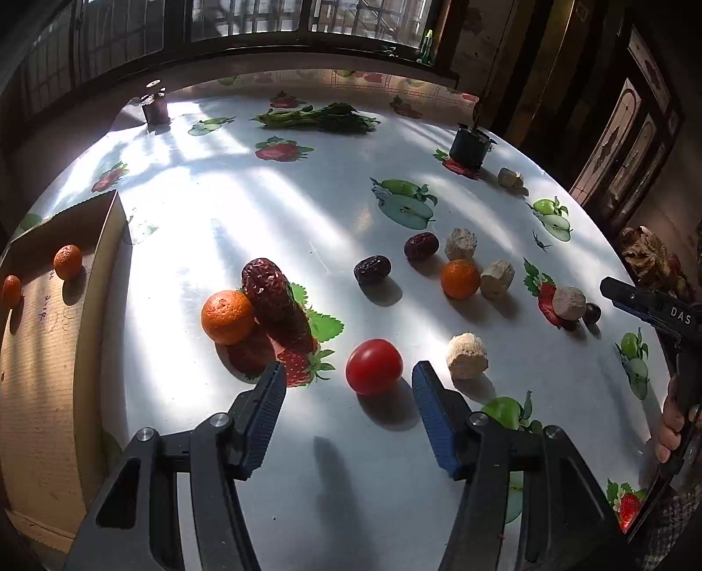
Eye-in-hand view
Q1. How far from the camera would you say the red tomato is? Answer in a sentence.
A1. The distance between the lens and the red tomato is 5.3 in.

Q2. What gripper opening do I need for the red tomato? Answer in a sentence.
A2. The red tomato has a width of 1.2 in.

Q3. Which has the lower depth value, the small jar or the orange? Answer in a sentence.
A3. Out of the small jar and the orange, closest to the camera is the orange.

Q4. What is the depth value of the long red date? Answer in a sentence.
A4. Relative to the camera, the long red date sits at a depth of 6.0 in.

